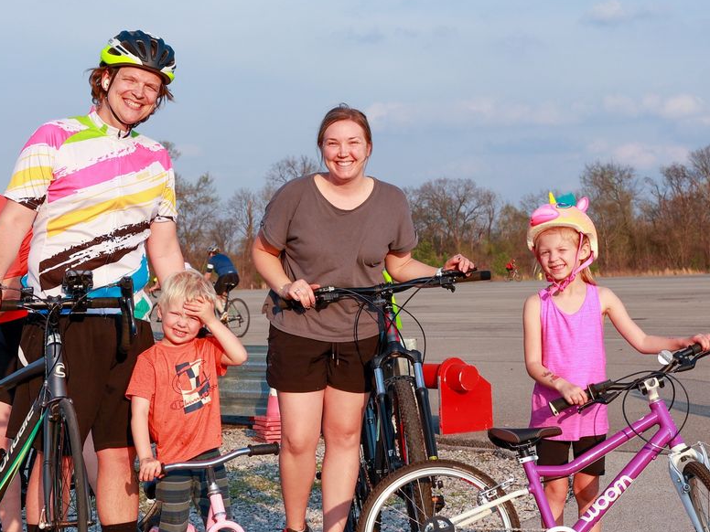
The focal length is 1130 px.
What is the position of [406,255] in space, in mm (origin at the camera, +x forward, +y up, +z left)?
(5357, 50, -243)

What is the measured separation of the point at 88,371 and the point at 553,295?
2021 millimetres

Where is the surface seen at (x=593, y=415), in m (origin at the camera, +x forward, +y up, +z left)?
(4.81, -0.63, -1.00)

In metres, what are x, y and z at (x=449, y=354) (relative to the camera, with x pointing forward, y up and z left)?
(17.49, -1.36, -1.45)

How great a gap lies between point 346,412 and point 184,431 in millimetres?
870

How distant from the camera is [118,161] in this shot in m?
4.58

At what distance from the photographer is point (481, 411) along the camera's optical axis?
6.17m

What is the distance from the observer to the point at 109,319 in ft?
15.2

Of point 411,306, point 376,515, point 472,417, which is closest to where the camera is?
point 376,515

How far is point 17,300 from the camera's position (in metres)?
4.28

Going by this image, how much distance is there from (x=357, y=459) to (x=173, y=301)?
124 cm

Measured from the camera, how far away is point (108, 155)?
15.0ft

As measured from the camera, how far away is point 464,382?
6.09 metres

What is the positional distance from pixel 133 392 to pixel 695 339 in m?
2.24

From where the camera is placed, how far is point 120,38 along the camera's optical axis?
4579 mm

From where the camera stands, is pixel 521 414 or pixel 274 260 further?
pixel 521 414

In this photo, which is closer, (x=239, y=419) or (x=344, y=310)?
(x=344, y=310)

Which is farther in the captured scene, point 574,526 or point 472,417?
point 472,417

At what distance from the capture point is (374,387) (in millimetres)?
5082

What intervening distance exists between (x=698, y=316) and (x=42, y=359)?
22.7m

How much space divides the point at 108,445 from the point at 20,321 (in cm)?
67

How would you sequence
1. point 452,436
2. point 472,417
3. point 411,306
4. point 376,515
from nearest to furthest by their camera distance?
point 376,515, point 472,417, point 452,436, point 411,306

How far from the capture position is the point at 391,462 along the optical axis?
5017 millimetres
